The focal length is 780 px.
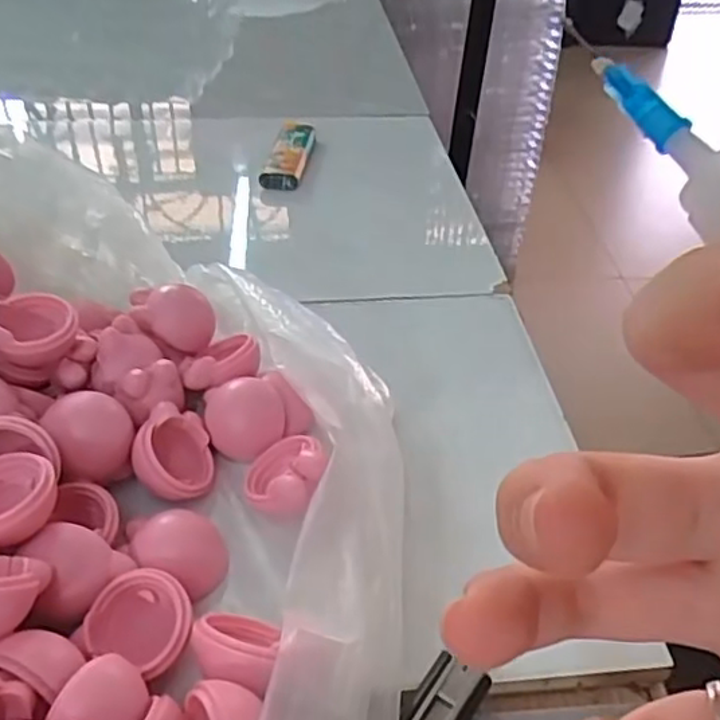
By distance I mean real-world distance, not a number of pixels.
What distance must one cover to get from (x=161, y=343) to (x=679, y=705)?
20.8cm

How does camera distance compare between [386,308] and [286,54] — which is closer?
[386,308]

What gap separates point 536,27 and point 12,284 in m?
1.432

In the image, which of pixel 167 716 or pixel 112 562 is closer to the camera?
pixel 167 716

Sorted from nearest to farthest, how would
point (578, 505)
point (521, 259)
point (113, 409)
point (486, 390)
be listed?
point (578, 505) → point (113, 409) → point (486, 390) → point (521, 259)

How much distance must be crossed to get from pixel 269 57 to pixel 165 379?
4.431 ft

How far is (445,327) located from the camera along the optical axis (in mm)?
344

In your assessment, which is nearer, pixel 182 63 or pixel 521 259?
pixel 182 63

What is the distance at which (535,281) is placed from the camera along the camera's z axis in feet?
5.884

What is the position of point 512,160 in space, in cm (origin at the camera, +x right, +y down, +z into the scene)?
(32.6, -42.7, 167.5)

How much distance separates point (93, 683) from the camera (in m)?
0.180

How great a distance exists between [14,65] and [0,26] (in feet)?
0.300

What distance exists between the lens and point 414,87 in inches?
61.07

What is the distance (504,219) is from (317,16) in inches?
24.38

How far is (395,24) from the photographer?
55.22 inches

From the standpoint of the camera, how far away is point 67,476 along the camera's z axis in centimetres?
24.1

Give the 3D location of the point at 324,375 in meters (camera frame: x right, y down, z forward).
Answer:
(-0.012, 0.005, 0.263)

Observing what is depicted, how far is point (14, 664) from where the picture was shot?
0.179 metres

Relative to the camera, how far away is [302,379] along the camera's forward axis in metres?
0.267

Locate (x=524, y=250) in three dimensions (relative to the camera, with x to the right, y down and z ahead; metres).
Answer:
(0.379, -0.252, 1.799)

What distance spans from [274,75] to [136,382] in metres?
1.387

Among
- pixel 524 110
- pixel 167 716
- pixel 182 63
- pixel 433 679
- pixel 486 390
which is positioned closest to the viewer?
pixel 167 716

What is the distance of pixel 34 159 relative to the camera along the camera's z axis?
1.061ft
